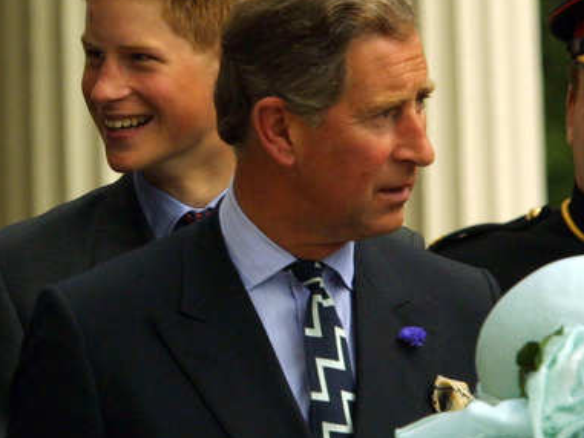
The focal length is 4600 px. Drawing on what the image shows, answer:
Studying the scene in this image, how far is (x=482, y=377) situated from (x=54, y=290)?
1292 mm

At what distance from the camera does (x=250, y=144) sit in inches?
362

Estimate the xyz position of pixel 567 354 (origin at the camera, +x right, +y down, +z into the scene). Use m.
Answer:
(0.46, 0.22, 7.62)

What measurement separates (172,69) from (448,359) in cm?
138

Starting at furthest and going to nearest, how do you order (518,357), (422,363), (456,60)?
(456,60) → (422,363) → (518,357)

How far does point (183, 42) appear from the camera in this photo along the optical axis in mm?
10474

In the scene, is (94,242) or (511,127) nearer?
(94,242)

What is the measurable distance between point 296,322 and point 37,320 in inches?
21.0

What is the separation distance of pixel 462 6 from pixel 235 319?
845 cm

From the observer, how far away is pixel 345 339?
917 cm

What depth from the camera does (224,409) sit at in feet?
29.1

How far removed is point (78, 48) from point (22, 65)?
1.07 ft

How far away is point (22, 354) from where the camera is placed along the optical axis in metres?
9.05

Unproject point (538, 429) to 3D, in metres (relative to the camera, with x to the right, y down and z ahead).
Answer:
(0.40, 0.35, 7.56)

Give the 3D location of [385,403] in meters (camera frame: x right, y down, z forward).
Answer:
(0.18, 0.36, 9.00)

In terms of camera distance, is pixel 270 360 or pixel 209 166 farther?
pixel 209 166

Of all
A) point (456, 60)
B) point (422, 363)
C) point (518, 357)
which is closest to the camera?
point (518, 357)

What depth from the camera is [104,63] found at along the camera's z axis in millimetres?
10447

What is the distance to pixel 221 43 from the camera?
961cm

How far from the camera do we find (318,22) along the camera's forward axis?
895cm

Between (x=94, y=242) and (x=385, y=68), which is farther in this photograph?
(x=94, y=242)

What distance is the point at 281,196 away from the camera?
9.11m

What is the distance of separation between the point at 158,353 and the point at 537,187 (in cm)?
870
